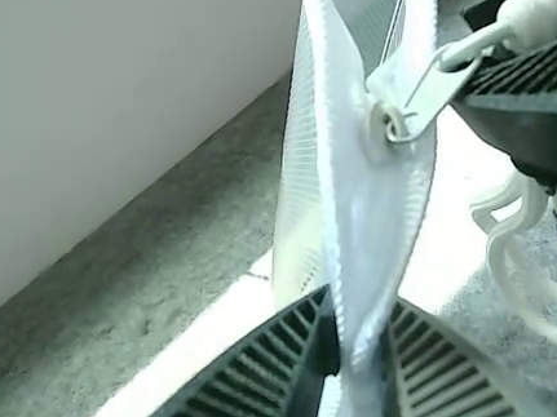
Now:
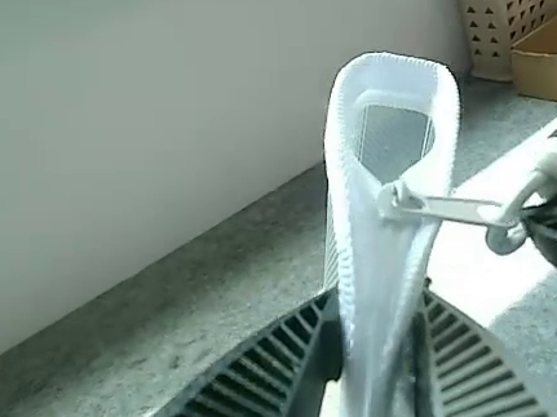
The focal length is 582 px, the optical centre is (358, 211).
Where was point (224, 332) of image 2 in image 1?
[195, 287]
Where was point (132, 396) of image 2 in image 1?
[102, 371]
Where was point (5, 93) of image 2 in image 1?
out of view
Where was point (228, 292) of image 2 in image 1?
[196, 239]
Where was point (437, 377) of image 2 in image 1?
on the gripper
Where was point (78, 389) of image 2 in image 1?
[44, 369]
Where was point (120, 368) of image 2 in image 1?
[87, 340]
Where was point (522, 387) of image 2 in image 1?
on the gripper
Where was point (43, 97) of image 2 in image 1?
out of view
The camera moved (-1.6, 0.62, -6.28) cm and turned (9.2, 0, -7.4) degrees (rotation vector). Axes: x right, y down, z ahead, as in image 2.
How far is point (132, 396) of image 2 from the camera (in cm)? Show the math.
Same point in image 1: (102, 371)
Lens distortion: small
With the camera's turn undone = (102, 371) rotated by (-9.2, 0, 7.4) degrees = (62, 439)
Shift in x = 62 - 132 = -70 px
Pixels from centre = 62 - 358 = -296 px
Depth = (focal length × move right - pixels from centre × move ahead) / shift = (582 × (-1.6) - (-296) × (-6.28)) / (-70) = (-931.2 - 1858.88) / (-70) = -2790.08 / (-70) = 39.9 cm
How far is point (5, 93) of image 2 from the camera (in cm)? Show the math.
Same point in image 1: out of view, so can't triangulate
Estimated depth ≈ 41.6 cm
